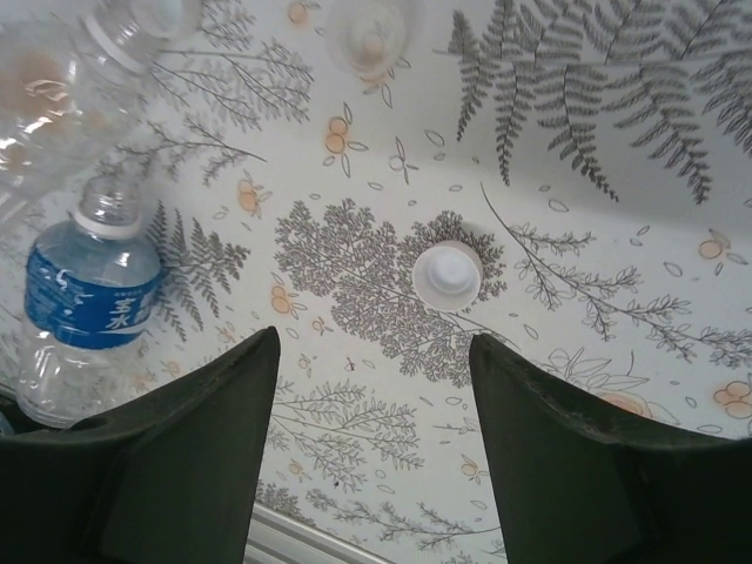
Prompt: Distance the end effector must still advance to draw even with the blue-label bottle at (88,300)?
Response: roughly 6.2 centimetres

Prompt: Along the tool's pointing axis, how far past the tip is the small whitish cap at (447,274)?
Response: roughly 5.8 centimetres

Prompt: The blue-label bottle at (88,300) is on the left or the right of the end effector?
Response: left

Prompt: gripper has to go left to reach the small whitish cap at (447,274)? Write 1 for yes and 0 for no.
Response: 0

